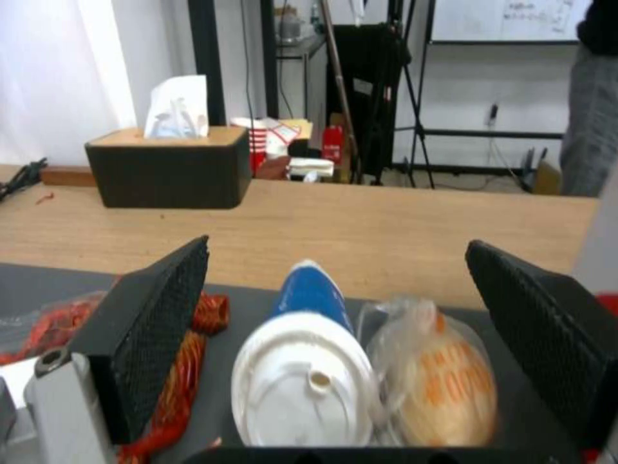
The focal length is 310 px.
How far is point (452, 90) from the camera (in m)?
2.411
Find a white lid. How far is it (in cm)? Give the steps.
Position in the image: (303, 385)
Edges: (232, 379), (373, 379)
Apparent span = 373 − 232 = 141 px
True span ≈ 8.4 cm
Depth = focal length × true span ÷ apparent span = 310 × 8.4 ÷ 141 = 18.5 cm
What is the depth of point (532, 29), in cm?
201.9
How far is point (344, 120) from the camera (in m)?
2.422
